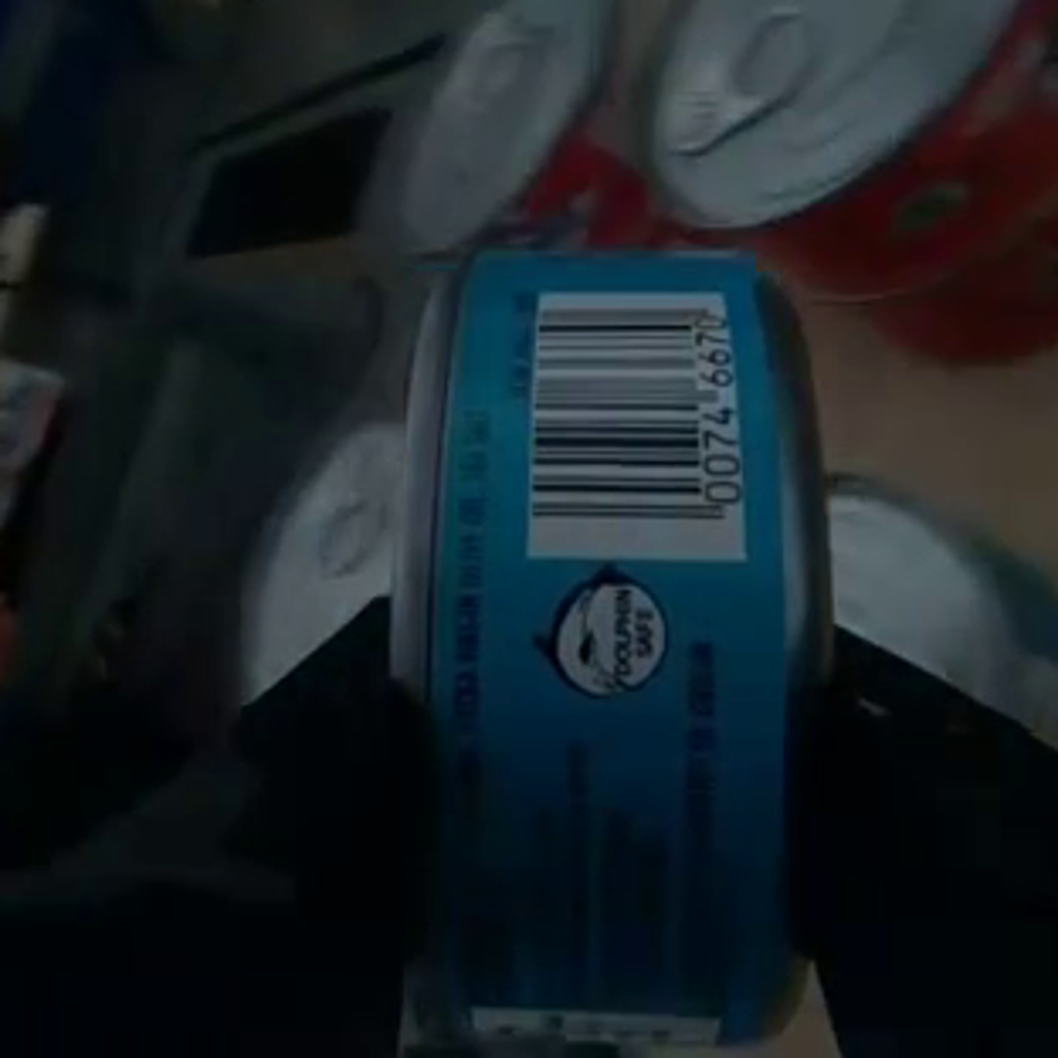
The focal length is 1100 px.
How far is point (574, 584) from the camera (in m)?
0.09
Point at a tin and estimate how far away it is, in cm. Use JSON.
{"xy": [615, 554], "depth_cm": 8.5}
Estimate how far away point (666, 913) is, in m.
0.09
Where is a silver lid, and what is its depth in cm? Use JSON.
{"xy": [517, 89], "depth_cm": 24.5}
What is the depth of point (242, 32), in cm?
369.5
